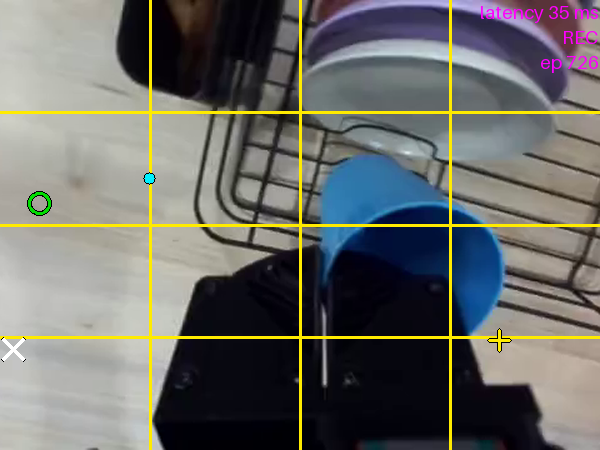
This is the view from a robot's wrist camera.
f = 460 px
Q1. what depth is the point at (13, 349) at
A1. 16.6 inches

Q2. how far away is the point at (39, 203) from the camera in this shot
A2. 15.9 inches

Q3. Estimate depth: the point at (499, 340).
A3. 17.8 inches

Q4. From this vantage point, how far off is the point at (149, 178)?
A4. 16.0 inches

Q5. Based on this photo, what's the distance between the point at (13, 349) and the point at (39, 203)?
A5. 5.4 inches

